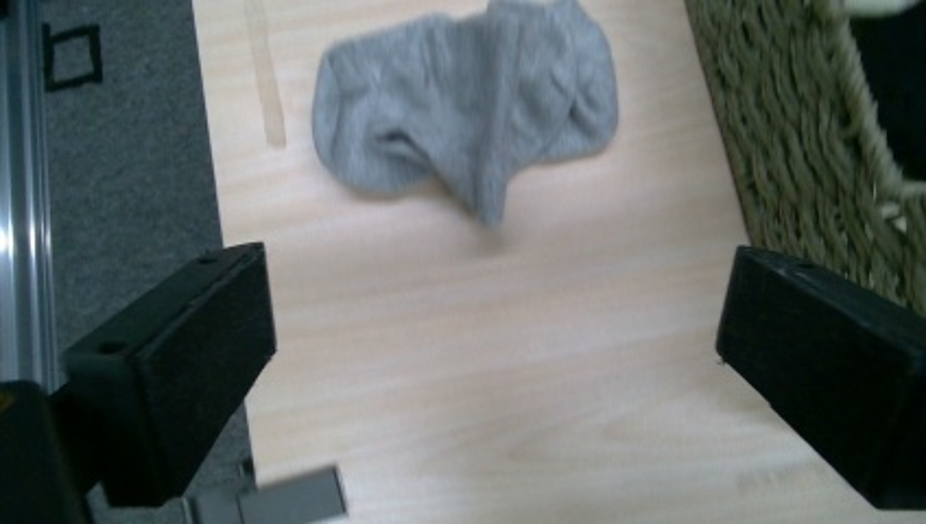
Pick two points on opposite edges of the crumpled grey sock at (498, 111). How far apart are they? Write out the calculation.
Actual size ≈ 14.3 cm
Edges: (318, 154), (614, 85)
Apparent size = √((614 − 318)² + (154 − 85)²) = 304 px
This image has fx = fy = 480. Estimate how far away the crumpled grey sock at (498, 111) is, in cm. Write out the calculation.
Depth = focal length × actual size ÷ apparent size = 480 × 14.3 ÷ 304 = 22.6 cm
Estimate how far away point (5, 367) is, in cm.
82.4
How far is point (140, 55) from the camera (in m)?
0.919
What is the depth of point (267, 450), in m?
0.210
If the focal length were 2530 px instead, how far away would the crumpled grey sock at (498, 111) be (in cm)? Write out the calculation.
Depth = focal length × actual size ÷ apparent size = 2530 × 14.3 ÷ 304 = 119.0 cm
